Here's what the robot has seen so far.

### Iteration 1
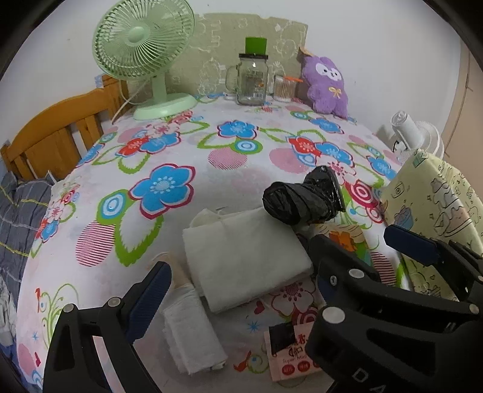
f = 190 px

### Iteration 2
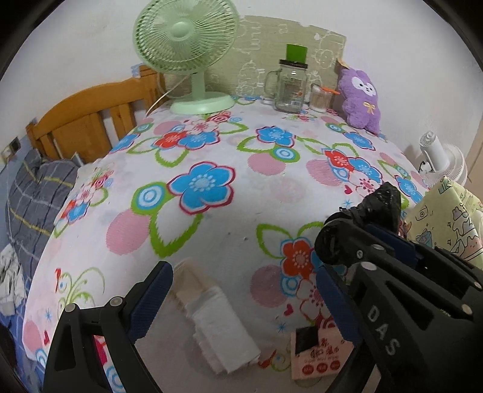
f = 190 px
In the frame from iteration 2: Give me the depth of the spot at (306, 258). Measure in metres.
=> 0.162
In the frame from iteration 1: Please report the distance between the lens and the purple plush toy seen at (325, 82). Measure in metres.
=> 0.388
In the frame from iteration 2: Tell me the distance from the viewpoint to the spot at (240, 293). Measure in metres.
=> 0.139
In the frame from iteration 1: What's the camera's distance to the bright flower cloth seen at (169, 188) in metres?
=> 0.204
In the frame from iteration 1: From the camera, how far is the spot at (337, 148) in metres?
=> 0.295
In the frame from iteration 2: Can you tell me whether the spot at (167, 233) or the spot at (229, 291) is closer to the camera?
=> spot at (229, 291)
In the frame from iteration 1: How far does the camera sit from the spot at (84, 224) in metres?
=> 0.161
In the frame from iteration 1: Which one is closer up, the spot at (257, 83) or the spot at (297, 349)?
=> spot at (297, 349)
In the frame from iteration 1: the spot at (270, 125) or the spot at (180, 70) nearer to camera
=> spot at (270, 125)
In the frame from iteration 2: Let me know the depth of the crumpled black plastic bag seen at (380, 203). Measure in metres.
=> 0.124
